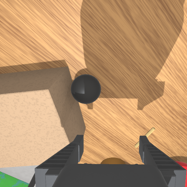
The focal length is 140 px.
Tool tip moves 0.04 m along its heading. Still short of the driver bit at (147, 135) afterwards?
Yes
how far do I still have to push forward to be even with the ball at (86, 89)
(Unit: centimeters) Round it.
2 cm ahead.
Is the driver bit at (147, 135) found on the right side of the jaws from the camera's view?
Yes
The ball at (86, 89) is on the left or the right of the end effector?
Left.
